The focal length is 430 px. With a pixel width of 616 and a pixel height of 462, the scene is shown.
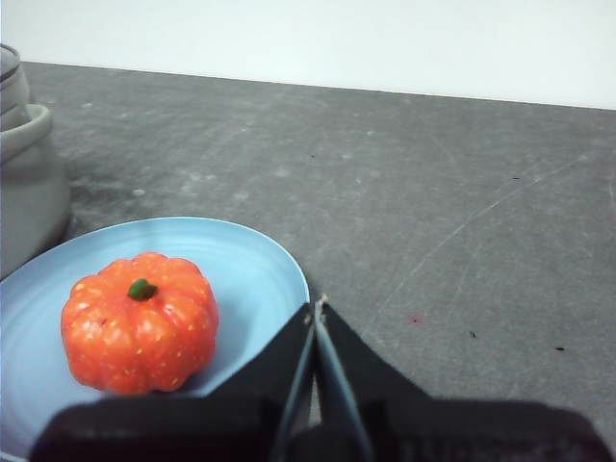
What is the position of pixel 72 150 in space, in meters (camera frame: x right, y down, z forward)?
(-0.285, -0.093, 0.512)

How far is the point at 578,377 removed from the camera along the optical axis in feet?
0.845

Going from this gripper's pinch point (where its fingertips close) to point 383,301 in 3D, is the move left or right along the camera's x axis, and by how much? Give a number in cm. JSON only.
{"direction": "right", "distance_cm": 4.8}

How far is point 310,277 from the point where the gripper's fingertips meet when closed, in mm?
197

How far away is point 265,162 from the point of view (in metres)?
0.497

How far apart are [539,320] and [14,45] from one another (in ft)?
3.358

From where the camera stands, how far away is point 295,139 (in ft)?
1.825

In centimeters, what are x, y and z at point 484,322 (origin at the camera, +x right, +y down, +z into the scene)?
(11.4, 6.3, 29.3)

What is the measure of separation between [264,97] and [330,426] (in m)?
0.654

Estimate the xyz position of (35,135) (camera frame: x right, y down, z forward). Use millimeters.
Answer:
(-162, -55, 251)

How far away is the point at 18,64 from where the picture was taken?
294 millimetres

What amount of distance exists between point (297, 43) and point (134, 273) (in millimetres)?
597

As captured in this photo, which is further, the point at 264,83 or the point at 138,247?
the point at 264,83

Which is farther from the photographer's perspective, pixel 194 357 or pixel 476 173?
pixel 476 173

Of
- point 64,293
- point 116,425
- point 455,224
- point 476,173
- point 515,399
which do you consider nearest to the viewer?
point 116,425

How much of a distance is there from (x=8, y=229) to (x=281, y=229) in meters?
0.197

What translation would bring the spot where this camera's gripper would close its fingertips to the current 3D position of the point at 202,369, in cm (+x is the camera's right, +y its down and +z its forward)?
(-6.2, 5.1, 10.6)

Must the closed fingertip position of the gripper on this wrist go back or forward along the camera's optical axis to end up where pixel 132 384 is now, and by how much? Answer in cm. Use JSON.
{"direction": "forward", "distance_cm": 8.1}

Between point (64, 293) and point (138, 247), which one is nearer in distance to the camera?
point (64, 293)

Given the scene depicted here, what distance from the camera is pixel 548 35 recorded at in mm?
629

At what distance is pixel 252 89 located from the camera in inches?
28.62

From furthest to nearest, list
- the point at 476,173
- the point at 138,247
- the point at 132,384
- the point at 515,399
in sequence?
the point at 476,173
the point at 138,247
the point at 515,399
the point at 132,384

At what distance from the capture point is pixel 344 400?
8.3cm

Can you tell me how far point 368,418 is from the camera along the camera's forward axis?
0.067 m

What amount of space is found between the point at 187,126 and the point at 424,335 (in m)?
0.437

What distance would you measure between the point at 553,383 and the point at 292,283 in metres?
0.170

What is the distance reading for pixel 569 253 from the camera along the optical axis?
35.6 centimetres
